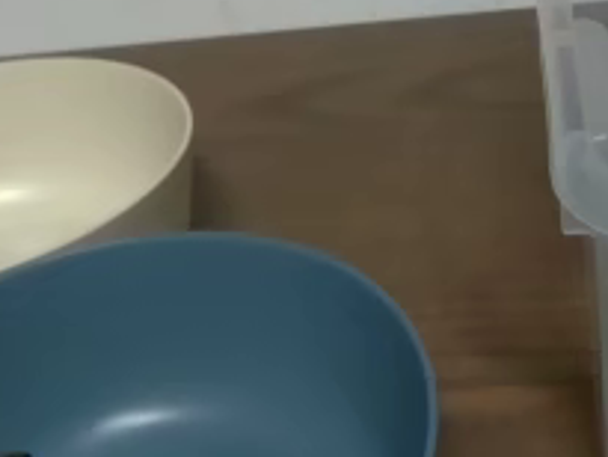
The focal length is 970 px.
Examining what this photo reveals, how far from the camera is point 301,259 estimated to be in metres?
0.31

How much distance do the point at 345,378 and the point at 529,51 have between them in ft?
1.03

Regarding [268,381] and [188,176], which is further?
[188,176]

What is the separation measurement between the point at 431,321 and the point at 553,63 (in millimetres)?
153

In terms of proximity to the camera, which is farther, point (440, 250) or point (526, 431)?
point (440, 250)

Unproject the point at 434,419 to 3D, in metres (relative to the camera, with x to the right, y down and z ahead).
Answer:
(0.034, 0.048, 0.245)

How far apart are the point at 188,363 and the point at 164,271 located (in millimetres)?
33

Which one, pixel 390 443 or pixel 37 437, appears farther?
pixel 37 437

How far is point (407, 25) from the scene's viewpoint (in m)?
0.60

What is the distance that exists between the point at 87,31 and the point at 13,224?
194 millimetres

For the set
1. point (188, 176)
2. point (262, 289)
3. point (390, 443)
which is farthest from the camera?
point (188, 176)

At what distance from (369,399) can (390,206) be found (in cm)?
15.8

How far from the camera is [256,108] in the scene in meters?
0.54

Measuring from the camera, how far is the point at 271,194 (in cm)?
46.5

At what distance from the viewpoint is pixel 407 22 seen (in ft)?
2.00

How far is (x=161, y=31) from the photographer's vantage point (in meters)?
0.62

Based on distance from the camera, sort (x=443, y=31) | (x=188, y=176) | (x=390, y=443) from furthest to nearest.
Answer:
(x=443, y=31)
(x=188, y=176)
(x=390, y=443)

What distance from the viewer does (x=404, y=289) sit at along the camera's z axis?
1.291ft

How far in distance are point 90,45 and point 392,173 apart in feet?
0.83

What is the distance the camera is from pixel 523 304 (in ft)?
1.23

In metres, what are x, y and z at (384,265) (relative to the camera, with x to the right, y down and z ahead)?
(0.035, 0.015, 0.408)

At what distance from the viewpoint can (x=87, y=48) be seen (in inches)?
24.75

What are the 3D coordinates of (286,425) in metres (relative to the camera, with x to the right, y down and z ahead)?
(-0.004, 0.064, 0.327)
